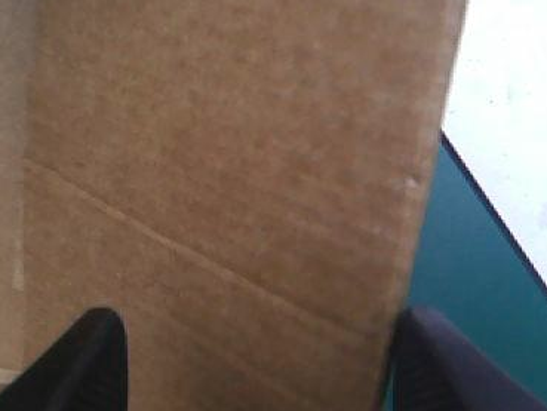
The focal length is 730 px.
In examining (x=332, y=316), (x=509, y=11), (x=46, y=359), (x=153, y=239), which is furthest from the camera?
(x=509, y=11)

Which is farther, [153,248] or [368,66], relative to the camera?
[153,248]

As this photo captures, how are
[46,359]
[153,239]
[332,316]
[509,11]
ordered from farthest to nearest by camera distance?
[509,11] > [153,239] > [332,316] > [46,359]

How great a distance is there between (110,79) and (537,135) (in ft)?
0.519

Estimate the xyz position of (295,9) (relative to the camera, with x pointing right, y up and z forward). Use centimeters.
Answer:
(0.4, 3.3, 12.1)

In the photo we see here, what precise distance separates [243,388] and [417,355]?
47mm

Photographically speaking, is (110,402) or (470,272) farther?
(470,272)

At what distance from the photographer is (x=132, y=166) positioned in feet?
0.520

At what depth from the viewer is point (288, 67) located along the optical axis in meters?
0.124

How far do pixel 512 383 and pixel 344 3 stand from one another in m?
0.060

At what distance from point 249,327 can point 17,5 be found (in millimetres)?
101

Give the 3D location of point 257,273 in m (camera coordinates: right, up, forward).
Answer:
(-0.003, -0.013, 0.137)

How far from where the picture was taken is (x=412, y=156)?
11.1 cm

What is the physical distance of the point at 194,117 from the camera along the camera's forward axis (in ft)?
0.466

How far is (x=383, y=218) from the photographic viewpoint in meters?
0.116

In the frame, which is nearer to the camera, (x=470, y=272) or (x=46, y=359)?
(x=46, y=359)

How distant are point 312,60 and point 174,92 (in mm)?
36

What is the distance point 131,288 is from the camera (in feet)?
0.544

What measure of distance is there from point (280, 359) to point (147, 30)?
2.78 inches

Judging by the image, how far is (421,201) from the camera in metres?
0.113

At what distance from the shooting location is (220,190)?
0.460ft

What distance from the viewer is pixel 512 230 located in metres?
0.256

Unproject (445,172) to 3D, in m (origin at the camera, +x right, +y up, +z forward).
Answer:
(0.057, 0.011, 0.247)
